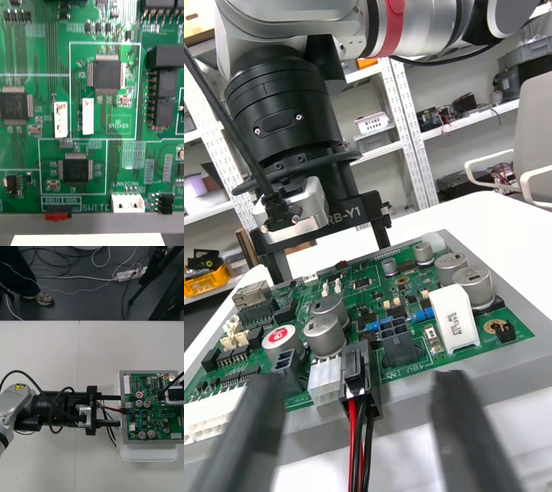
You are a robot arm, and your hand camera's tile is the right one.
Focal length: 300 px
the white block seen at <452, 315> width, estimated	0.6 inches
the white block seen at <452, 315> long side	1.1 inches
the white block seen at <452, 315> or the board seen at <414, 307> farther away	The board
